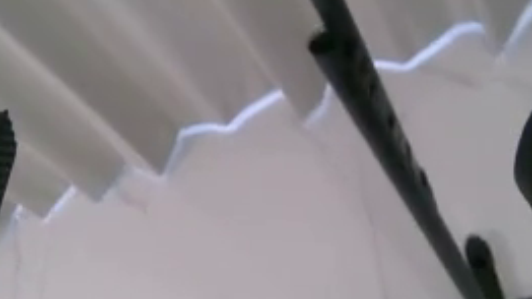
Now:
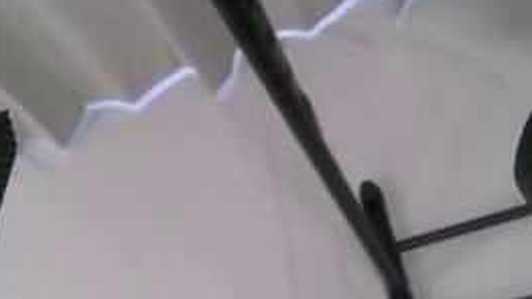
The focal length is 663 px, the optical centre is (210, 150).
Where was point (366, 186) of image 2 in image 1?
[473, 241]
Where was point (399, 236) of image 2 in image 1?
[509, 298]
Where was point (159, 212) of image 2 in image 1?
[249, 255]
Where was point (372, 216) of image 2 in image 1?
[479, 273]
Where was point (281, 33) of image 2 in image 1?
[376, 70]
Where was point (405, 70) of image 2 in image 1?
[512, 112]
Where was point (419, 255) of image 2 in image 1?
out of view
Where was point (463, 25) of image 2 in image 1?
out of view
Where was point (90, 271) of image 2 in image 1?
out of view
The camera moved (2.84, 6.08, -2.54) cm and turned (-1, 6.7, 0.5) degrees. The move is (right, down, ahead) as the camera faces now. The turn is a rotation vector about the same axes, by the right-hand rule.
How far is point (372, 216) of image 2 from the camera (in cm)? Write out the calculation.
Same point in image 1: (479, 273)
Lens distortion: small
With the camera's turn undone = (479, 273) rotated by (1, -6.7, -0.5) degrees = (393, 255)
Parallax in y = 255 − 216 = 39 px
Pixels from centre = 255 − 150 = 105 px
Depth = (focal length × move down − pixels from centre × move ahead) / parallax = (663 × 6.08 − 105 × (-2.54)) / 39 = (4031.04 − (-266.7)) / 39 = 4297.74 / 39 = 110.2 cm
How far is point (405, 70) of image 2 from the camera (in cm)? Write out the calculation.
Same point in image 1: (512, 112)
Lens distortion: small
With the camera's turn undone = (512, 112) rotated by (1, -6.7, -0.5) degrees = (423, 100)
Parallax in y = 100 − 70 = 30 px
Pixels from centre = 100 − 150 = -50 px
Depth = (focal length × move down − pixels from centre × move ahead) / parallax = (663 × 6.08 − (-50) × (-2.54)) / 30 = (4031.04 − 127) / 30 = 3904.04 / 30 = 130.1 cm
